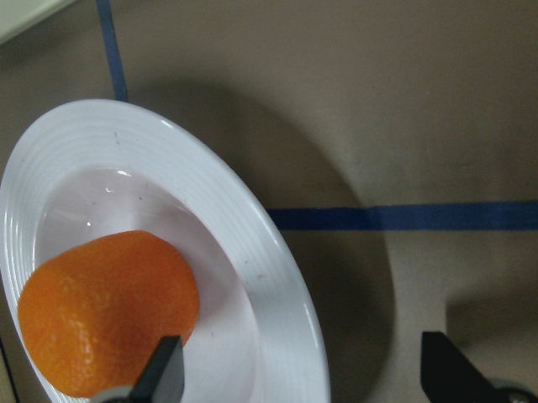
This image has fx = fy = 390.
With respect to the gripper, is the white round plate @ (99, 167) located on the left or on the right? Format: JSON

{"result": "left"}

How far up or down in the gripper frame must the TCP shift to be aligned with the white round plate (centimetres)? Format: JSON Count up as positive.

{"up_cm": 7.1}

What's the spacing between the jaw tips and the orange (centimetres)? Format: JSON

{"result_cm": 8.1}

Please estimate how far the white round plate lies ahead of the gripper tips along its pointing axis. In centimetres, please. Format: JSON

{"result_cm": 3.6}

